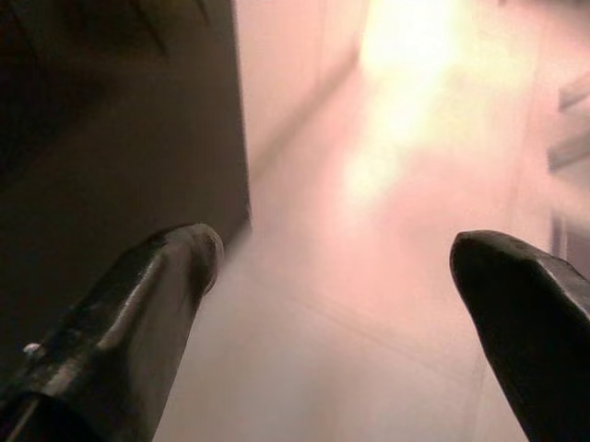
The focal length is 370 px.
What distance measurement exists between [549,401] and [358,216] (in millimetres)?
870

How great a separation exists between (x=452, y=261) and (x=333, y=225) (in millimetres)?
812

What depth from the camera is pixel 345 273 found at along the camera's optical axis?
849 millimetres

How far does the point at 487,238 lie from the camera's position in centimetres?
8.7

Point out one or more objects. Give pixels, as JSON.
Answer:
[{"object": "dark panel", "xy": [111, 120]}]

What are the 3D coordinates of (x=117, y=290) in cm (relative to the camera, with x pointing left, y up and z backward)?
(3.1, -1.3, -6.4)

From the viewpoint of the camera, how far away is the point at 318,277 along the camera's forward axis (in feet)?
2.784

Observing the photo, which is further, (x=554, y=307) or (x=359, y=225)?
(x=359, y=225)

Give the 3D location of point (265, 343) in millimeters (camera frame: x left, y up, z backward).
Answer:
(65, -267, -781)

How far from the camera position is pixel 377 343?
794mm

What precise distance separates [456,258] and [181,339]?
72mm

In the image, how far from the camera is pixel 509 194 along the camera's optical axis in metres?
1.008

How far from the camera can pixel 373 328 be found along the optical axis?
31.61 inches

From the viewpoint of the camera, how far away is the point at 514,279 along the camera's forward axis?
7.7 cm

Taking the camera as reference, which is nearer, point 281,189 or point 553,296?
point 553,296

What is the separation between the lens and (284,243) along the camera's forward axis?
880 mm

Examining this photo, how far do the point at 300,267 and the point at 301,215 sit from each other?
0.139 m
